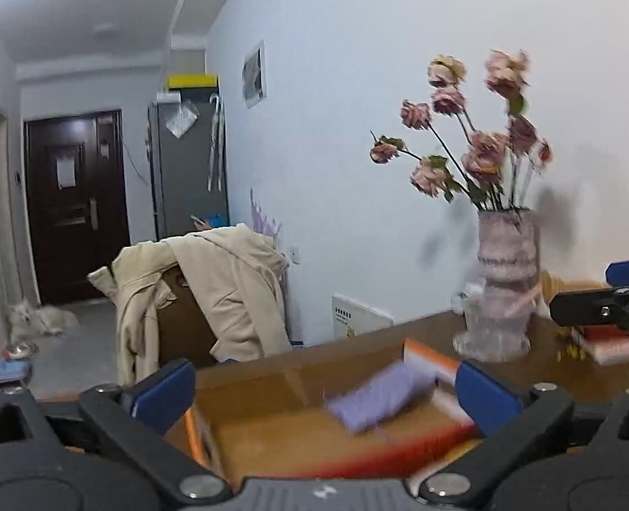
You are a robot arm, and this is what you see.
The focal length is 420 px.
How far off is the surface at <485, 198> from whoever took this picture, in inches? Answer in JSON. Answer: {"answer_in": 32}
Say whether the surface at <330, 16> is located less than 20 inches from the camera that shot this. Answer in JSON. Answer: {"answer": false}
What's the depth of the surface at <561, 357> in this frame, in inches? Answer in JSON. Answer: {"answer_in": 25}
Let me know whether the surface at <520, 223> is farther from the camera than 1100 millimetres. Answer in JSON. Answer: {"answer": false}
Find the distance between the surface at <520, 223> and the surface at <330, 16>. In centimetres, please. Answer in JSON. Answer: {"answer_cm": 120}
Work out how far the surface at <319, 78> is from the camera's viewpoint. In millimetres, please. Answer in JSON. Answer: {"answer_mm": 1653}
